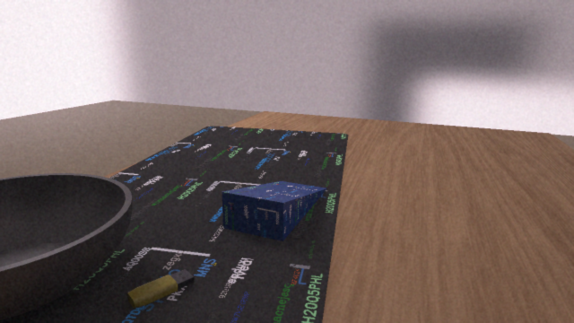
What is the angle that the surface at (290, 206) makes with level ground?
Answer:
89 deg.
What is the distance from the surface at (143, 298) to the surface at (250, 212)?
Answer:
108 millimeters.
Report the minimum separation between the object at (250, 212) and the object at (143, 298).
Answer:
71 millimeters.
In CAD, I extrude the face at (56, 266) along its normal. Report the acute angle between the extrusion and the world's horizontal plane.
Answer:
10 deg.
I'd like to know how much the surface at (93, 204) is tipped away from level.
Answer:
61 deg.
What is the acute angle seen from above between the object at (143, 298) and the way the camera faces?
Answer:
47 deg.
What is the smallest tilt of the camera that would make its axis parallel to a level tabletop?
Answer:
17 deg.
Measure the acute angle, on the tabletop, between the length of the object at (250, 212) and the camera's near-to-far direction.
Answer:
22 deg.
